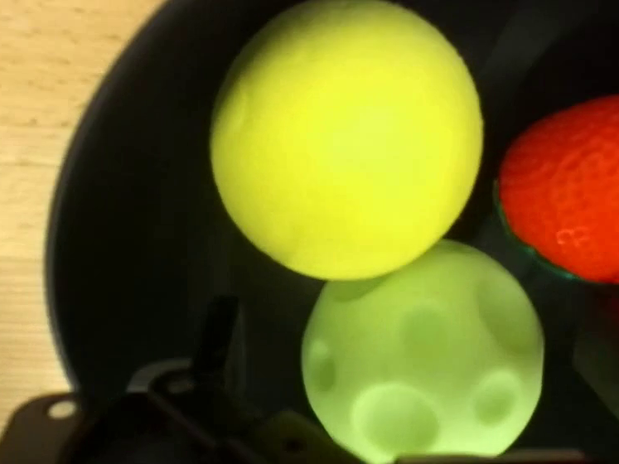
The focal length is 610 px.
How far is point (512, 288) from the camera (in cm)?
15.2
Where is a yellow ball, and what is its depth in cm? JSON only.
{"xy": [345, 142], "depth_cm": 11.5}
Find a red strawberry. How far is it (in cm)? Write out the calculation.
Position in the image: (605, 187)
Endpoints: (592, 281), (609, 95)
Span in the image = sqrt((609 - 592)^2 + (281 - 95)^2) = 187 px
Actual span: about 4.3 cm
Distance from the camera = focal length * actual span / span in the image = 610 * 4.3 / 187 = 14.0 cm
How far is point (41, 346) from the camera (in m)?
0.22
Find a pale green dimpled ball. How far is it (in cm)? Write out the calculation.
Position in the image: (428, 323)
Endpoints: (301, 363), (544, 341)
Span in the image = sqrt((544 - 301)^2 + (363 - 341)^2) = 244 px
Actual span: about 6.2 cm
Distance from the camera = focal length * actual span / span in the image = 610 * 6.2 / 244 = 15.5 cm
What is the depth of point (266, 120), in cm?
11.8
